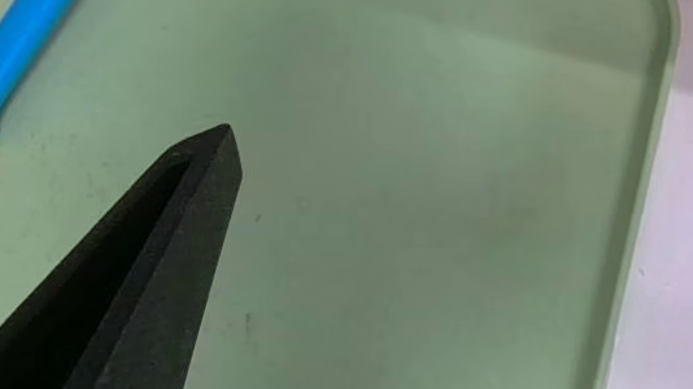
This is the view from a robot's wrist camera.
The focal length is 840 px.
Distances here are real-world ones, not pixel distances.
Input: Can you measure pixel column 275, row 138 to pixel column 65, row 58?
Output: roughly 3.0 inches
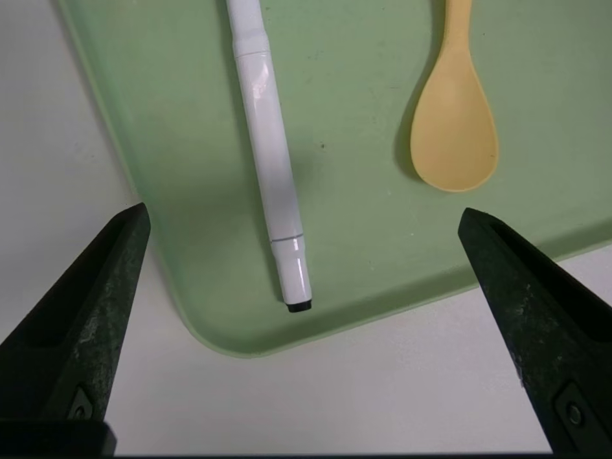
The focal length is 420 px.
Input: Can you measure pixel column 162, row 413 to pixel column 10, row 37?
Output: roughly 7.6 inches
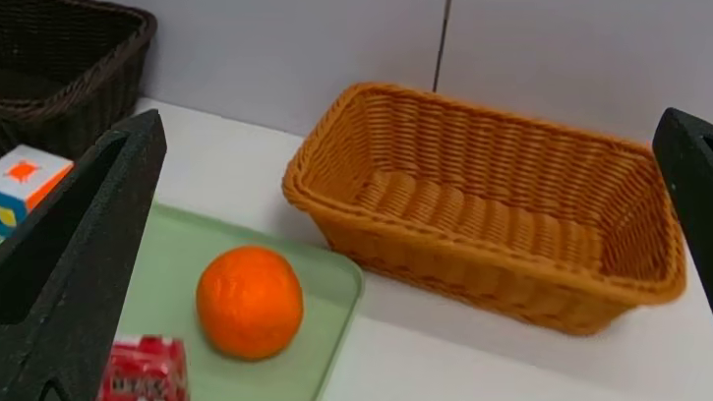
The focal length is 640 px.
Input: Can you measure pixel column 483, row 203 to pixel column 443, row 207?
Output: roughly 1.6 inches
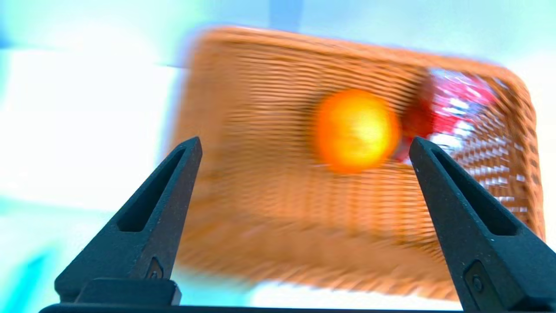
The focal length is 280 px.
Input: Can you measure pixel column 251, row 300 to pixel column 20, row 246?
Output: roughly 9.2 inches
